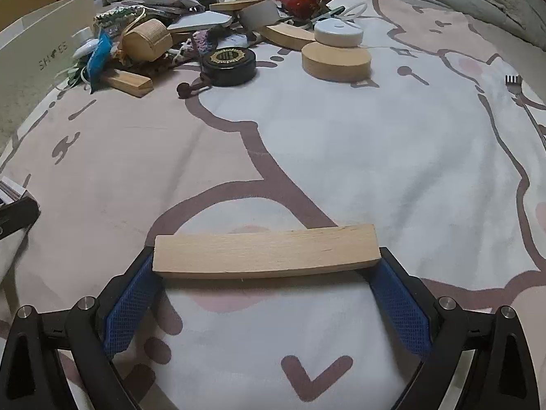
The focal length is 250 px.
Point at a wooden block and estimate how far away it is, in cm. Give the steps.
Pixel: (270, 254)
Endpoints: (265, 232), (267, 277)
Apparent size = √((267 − 265)² + (277 − 232)²) = 45 px
Real size ≈ 1.9 cm
Depth = focal length × real size ÷ apparent size = 250 × 1.9 ÷ 45 = 10.6 cm
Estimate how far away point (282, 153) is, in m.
0.151
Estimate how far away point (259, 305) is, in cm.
10.0
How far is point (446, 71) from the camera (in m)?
0.215
